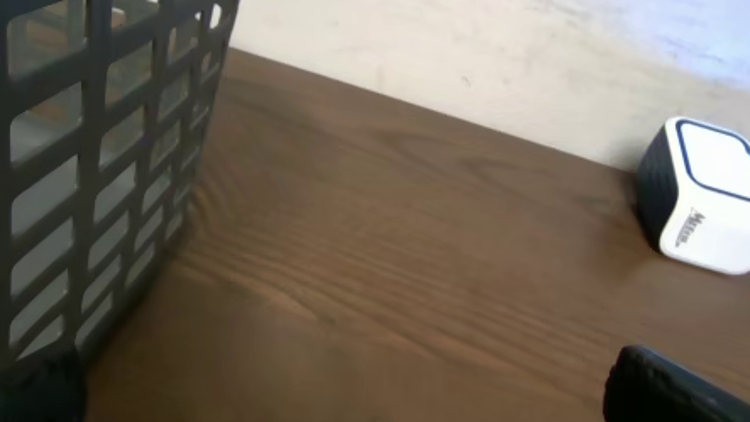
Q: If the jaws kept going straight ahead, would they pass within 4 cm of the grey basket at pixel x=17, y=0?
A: No
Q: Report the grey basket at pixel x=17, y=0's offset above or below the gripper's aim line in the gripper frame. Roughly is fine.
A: It's 6 cm up.
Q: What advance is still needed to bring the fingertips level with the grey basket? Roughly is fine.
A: 4 cm or so.
